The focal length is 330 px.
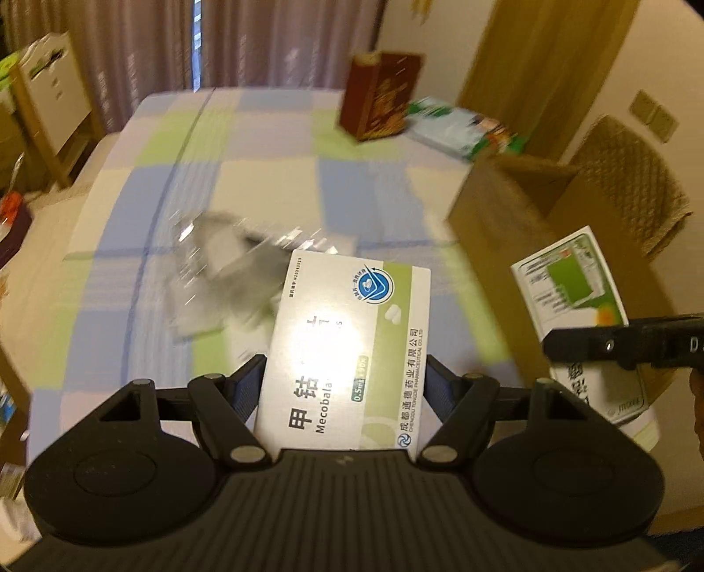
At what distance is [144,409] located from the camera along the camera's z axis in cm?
6.9

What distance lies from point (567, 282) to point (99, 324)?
416mm

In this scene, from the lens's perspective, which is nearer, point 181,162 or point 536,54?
point 181,162

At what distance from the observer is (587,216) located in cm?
39.6

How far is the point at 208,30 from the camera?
3.400ft

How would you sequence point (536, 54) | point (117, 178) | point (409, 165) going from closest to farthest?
point (117, 178) < point (409, 165) < point (536, 54)

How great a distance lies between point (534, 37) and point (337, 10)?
0.92 meters

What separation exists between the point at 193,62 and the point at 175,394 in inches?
62.79

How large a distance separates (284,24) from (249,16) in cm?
16.1

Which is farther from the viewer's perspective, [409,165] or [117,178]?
[409,165]

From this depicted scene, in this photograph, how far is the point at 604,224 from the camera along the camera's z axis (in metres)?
0.37

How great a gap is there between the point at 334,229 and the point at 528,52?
2.474ft

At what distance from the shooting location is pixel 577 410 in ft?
0.22

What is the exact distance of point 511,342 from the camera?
1.092ft

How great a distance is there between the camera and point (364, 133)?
1.690ft

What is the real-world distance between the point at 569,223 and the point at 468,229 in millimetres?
209

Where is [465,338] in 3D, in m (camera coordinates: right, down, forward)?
(0.134, 0.064, 0.344)

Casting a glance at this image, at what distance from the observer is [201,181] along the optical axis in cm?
41.6

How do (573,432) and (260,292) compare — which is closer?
(573,432)

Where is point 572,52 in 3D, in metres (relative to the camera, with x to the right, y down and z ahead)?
(0.644, -0.646, 0.586)

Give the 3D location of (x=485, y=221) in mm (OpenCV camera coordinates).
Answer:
(166, -69, 360)

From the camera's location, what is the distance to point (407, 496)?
0.05 m

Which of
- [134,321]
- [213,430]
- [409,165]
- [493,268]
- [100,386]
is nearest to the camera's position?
[213,430]
